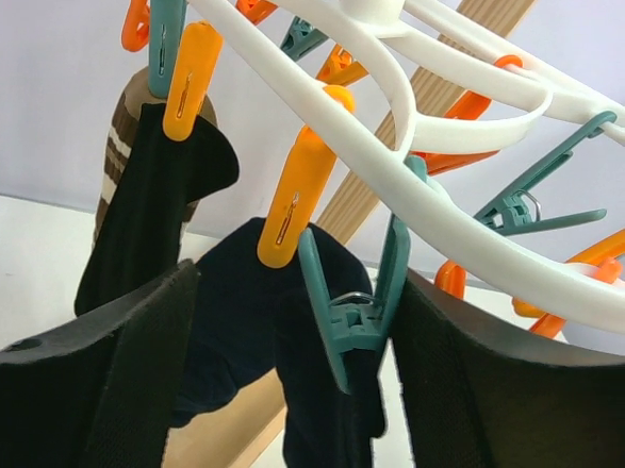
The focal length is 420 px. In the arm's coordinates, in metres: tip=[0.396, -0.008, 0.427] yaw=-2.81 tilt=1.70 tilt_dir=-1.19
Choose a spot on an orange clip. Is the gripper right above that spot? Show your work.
Orange clip: pixel (200, 42)
Where the gripper would land: (285, 266)
Gap right in the picture ≈ -0.052 m
Gap up in the picture ≈ 0.086 m
Picture right, in the arm's axes = (cos(yaw), sin(yaw)) = (cos(-2.81), sin(-2.81)) = (-0.946, -0.326)
Picture up, in the arm's axes = (-sin(yaw), cos(yaw)) = (0.326, -0.946)
Move = gap right × picture right + gap up × picture up = -0.052 × (-0.946, -0.326) + 0.086 × (0.326, -0.946) = (0.077, -0.064) m
New position = tip + move = (0.396, -0.008) + (0.077, -0.064) = (0.473, -0.072) m
Length of the move = √(0.077² + (-0.064)²) = 0.100 m
Lined up (within 0.02 m)? 0.100 ≥ 0.02, so no
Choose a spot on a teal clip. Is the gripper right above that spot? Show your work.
Teal clip: pixel (505, 213)
Where the gripper would land: (285, 266)
Gap right in the picture ≈ 0.097 m
Gap up in the picture ≈ 0.042 m
Picture right, in the arm's axes = (cos(yaw), sin(yaw)) = (cos(-2.81), sin(-2.81)) = (-0.946, -0.326)
Picture up, in the arm's axes = (-sin(yaw), cos(yaw)) = (0.326, -0.946)
Move = gap right × picture right + gap up × picture up = 0.097 × (-0.946, -0.326) + 0.042 × (0.326, -0.946) = (-0.078, -0.071) m
New position = tip + move = (0.396, -0.008) + (-0.078, -0.071) = (0.318, -0.079) m
Length of the move = √((-0.078)² + (-0.071)²) = 0.105 m
Lined up (within 0.02 m)? 0.105 ≥ 0.02, so no
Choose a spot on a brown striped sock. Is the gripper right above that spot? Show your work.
Brown striped sock: pixel (136, 95)
Where the gripper would land: (285, 266)
Gap right in the picture ≈ -0.079 m
Gap up in the picture ≈ 0.111 m
Picture right, in the arm's axes = (cos(yaw), sin(yaw)) = (cos(-2.81), sin(-2.81)) = (-0.946, -0.326)
Picture up, in the arm's axes = (-sin(yaw), cos(yaw)) = (0.326, -0.946)
Move = gap right × picture right + gap up × picture up = -0.079 × (-0.946, -0.326) + 0.111 × (0.326, -0.946) = (0.111, -0.079) m
New position = tip + move = (0.396, -0.008) + (0.111, -0.079) = (0.507, -0.087) m
Length of the move = √(0.111² + (-0.079)²) = 0.136 m
Lined up (within 0.02 m)? 0.136 ≥ 0.02, so no
